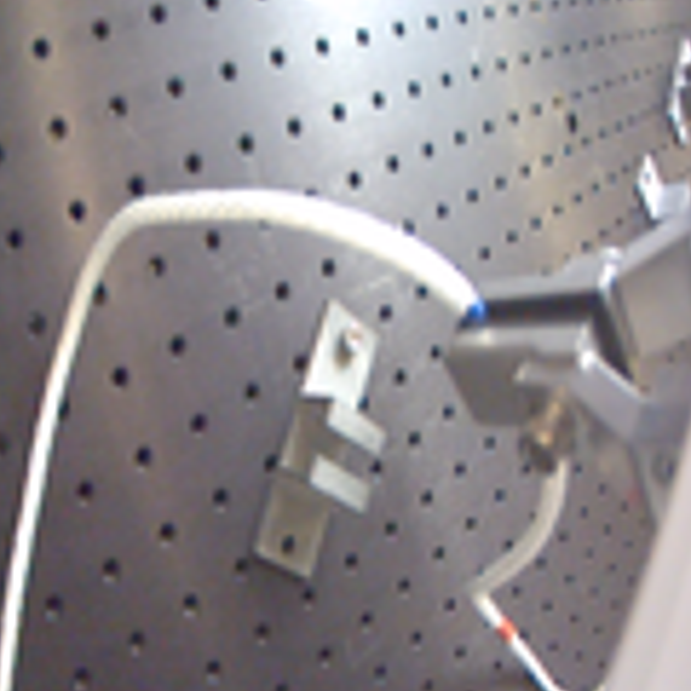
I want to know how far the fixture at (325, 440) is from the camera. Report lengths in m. 0.243 m
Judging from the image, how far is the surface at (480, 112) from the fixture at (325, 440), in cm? 17.6 cm
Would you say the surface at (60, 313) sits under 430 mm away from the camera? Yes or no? yes
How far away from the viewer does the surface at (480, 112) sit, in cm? 32.9 cm
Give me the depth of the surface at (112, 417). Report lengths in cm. 21.6 cm
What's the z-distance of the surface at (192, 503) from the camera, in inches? 9.2 in
